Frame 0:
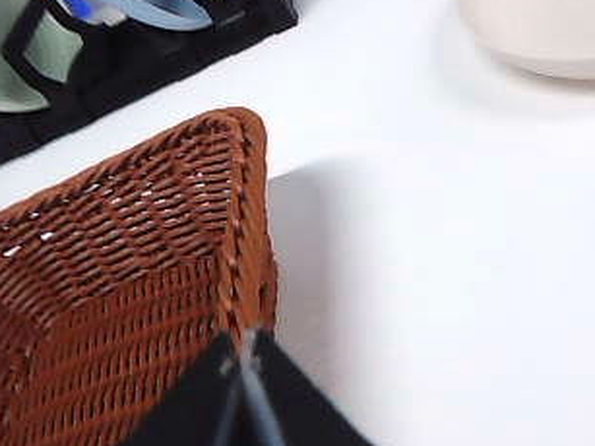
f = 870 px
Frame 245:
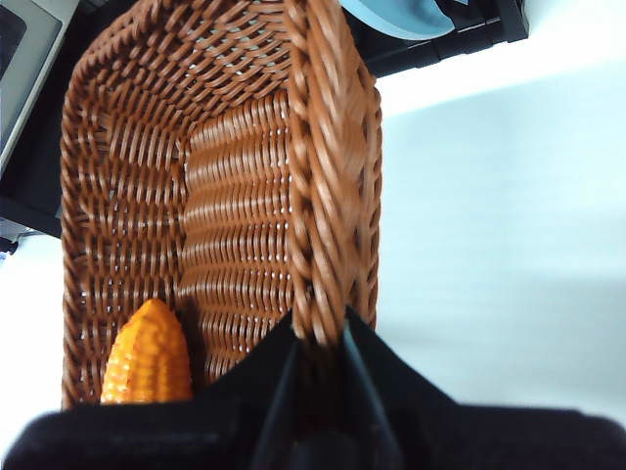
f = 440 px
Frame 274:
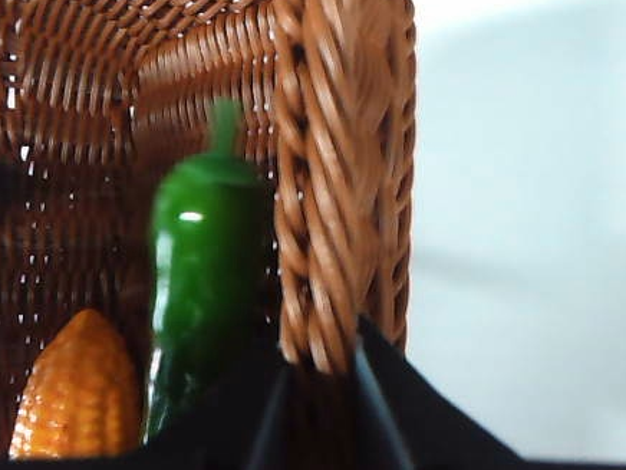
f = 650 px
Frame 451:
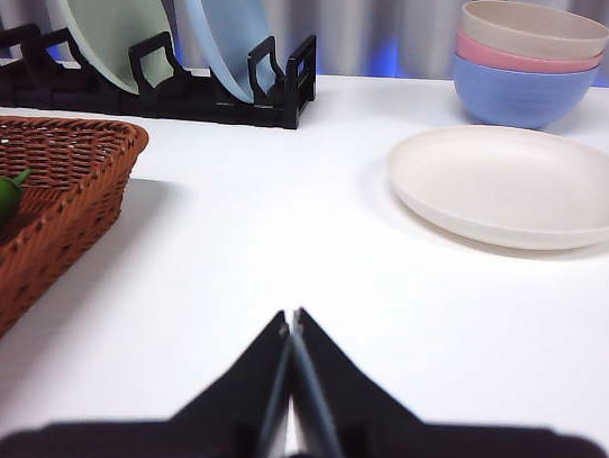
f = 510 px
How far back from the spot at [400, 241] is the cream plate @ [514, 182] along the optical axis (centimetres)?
7.1
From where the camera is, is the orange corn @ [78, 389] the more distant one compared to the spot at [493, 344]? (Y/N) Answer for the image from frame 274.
N
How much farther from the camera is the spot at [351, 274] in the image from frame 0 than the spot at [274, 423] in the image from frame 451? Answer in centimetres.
28.4
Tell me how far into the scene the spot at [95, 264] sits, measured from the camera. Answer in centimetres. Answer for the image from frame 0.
42.2
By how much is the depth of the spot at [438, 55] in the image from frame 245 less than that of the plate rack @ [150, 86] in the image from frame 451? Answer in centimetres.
20.2
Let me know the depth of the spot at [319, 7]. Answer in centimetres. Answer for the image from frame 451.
73.4
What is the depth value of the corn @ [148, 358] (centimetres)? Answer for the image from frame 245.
21.1
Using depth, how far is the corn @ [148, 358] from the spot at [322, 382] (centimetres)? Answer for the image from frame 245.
13.3
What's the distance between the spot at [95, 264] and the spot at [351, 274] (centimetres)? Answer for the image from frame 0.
13.0
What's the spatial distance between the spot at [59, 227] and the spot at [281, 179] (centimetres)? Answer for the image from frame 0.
11.7
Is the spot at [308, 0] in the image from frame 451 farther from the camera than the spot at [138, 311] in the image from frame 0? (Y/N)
Y
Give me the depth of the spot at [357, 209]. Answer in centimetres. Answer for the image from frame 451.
42.8
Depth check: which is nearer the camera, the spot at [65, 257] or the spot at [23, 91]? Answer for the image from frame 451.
spot at [65, 257]
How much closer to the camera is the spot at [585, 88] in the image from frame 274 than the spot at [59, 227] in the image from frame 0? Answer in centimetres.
10.6
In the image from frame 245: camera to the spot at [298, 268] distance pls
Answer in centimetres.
11.2
